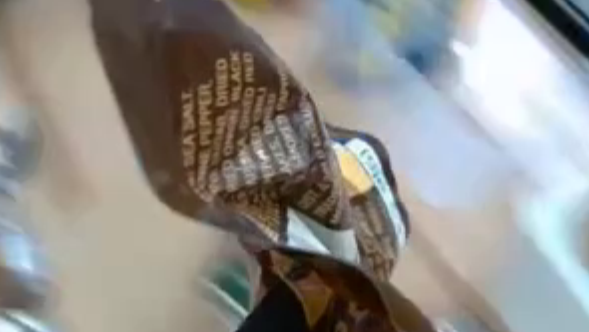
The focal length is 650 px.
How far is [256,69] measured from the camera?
0.094 meters

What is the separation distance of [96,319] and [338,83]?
24.5cm

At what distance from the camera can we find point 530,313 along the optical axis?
0.380 meters

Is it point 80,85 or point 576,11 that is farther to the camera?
point 576,11

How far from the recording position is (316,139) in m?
0.094

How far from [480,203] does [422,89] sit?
10.5 cm

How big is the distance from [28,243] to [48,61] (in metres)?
0.150

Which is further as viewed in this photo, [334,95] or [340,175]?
[334,95]

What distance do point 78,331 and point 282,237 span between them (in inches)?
12.04

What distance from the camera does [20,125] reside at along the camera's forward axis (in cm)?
43.5

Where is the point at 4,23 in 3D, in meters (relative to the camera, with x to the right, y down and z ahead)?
(-0.218, -0.107, 0.486)

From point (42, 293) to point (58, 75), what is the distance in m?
0.170

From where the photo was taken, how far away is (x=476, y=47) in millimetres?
548

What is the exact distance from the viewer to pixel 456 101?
0.510m

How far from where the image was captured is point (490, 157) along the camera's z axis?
1.582 feet

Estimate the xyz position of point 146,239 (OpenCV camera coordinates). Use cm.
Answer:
(-9.2, 4.6, 40.0)

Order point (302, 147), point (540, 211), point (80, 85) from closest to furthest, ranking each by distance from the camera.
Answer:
point (302, 147)
point (540, 211)
point (80, 85)

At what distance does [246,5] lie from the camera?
526 mm

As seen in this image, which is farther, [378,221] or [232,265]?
[232,265]

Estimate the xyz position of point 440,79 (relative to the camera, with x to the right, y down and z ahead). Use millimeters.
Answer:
(112, -67, 520)

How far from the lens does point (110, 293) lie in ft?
1.231

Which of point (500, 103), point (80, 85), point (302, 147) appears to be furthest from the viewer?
point (500, 103)

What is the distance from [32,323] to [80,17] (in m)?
0.249
